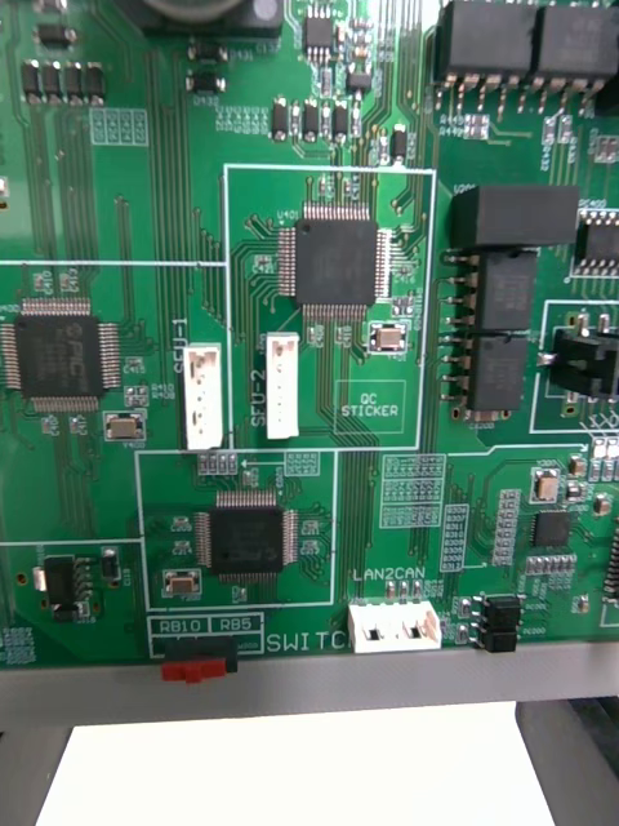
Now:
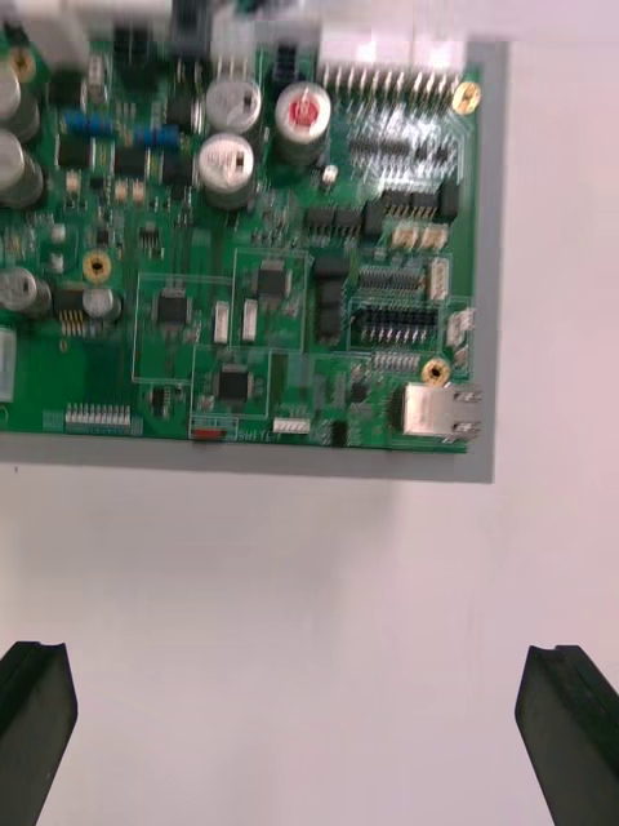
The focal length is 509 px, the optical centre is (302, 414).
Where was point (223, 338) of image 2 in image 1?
[212, 430]
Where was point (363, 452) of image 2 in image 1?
[545, 650]
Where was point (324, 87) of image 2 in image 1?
out of view
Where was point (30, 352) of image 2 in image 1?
out of view
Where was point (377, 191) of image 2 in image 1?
out of view
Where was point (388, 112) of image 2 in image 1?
out of view
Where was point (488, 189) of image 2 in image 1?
out of view
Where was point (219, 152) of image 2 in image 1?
out of view
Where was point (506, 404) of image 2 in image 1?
out of view
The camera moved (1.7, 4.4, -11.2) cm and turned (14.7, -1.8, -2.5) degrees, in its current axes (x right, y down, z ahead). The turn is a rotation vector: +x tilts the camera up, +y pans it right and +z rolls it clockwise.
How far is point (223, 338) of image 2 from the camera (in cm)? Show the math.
Match in image 1: (212, 430)
Lens distortion: small
With the camera's turn undone = (212, 430) rotated by (-14.7, 1.8, 2.5) degrees = (222, 560)
Parallax in y = 560 − 338 = 222 px
Pixels from centre = 560 − 414 = 146 px
Depth = (focal length × move down − pixels from centre × move ahead) / parallax = (509 × 4.4 − 146 × (-11.2)) / 222 = (2239.6 − (-1635.2)) / 222 = 3874.8 / 222 = 17.5 cm
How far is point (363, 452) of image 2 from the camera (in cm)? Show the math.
Match in image 1: (545, 650)
Lens distortion: small
With the camera's turn undone = (545, 650) rotated by (-14.7, 1.8, 2.5) degrees = (596, 855)
Parallax in y = 855 − 452 = 403 px
Pixels from centre = 855 − 414 = 441 px
Depth = (focal length × move down − pixels from centre × move ahead) / parallax = (509 × 4.4 − 441 × (-11.2)) / 403 = (2239.6 − (-4939.2)) / 403 = 7178.8 / 403 = 17.8 cm
